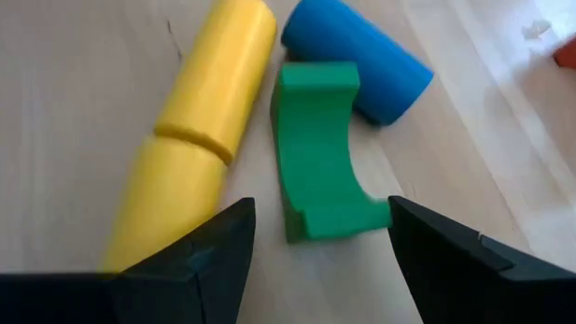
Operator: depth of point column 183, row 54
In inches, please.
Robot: About 5.4 inches
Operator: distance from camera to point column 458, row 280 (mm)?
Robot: About 67 millimetres
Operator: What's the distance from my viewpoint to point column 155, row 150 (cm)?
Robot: About 9.4 centimetres
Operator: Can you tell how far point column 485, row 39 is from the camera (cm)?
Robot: About 17.2 centimetres
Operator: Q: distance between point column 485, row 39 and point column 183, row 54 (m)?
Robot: About 0.166 metres
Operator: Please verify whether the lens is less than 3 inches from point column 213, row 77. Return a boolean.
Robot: False
